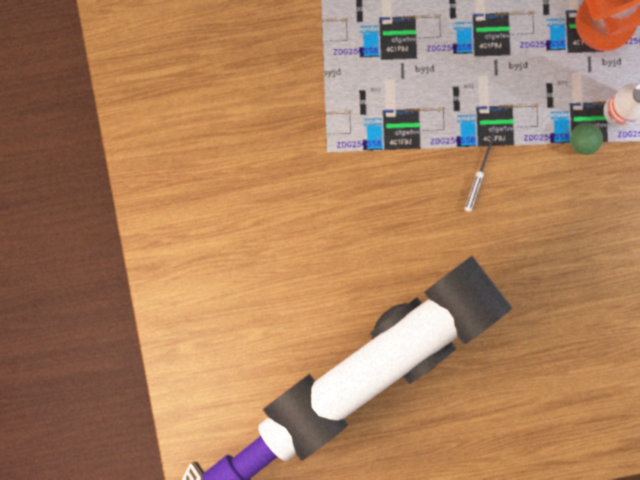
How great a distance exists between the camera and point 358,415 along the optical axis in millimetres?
3132

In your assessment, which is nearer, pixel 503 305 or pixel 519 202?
pixel 503 305

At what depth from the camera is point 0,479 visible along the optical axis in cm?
389.0

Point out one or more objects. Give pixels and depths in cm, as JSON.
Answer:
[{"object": "ball", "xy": [586, 138], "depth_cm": 309.7}]

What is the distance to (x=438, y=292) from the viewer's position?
284.8cm

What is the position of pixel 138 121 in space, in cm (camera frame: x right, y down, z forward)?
(-32.2, -21.0, 316.3)

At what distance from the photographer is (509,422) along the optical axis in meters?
3.13

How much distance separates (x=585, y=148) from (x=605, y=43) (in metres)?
0.19

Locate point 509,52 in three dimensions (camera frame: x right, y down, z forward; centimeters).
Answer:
(33.6, -33.2, 316.3)

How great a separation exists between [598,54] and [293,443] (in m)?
0.88

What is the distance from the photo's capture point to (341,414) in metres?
2.92

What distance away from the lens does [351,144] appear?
10.356ft

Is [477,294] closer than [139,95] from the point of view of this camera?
Yes

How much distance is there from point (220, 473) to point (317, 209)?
50.9cm

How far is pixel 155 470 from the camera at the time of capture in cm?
388.8

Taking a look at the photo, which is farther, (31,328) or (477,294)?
(31,328)

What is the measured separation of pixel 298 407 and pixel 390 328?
19.8 cm

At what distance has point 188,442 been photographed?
3.13 meters
